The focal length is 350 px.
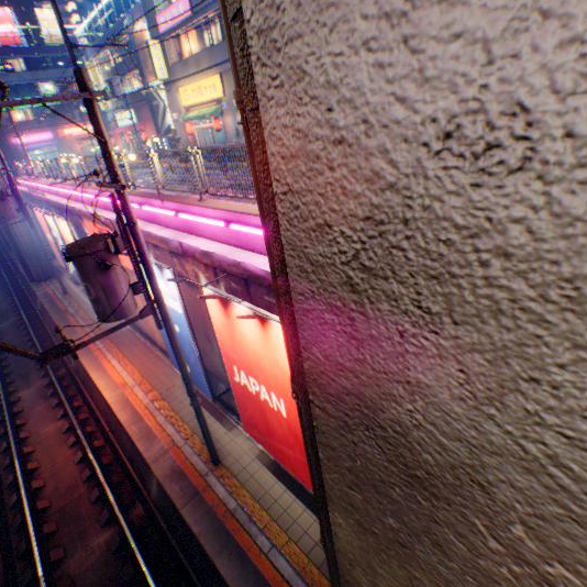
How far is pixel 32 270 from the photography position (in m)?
25.4

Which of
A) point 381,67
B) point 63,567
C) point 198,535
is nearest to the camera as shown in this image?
point 381,67

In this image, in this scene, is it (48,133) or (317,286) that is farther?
(48,133)

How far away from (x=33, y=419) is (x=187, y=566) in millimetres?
10194

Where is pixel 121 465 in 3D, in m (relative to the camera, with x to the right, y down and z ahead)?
(-6.04, 5.96, 12.44)

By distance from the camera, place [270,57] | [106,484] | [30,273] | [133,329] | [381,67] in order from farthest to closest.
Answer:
[30,273] > [133,329] > [106,484] > [270,57] > [381,67]

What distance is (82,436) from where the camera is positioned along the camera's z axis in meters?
13.1

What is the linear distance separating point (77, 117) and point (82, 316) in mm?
35804

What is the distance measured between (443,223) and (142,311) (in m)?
7.67

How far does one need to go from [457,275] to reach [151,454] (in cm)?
1214

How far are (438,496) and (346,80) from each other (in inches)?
58.3

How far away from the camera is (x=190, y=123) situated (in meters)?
25.9

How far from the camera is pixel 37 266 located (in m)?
25.0

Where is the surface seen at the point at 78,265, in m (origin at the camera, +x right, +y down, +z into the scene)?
(-3.98, -0.53, 6.28)

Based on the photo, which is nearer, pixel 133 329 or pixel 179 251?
pixel 179 251

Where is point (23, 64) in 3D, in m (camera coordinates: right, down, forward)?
(-36.90, -31.36, 44.24)

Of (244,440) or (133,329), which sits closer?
(244,440)

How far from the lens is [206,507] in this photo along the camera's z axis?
9.31 meters

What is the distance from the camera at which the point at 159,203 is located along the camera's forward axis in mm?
9730

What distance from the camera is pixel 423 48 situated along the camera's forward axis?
750mm

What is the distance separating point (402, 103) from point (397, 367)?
2.74 feet

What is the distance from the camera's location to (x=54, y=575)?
953 cm

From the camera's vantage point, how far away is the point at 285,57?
3.30ft
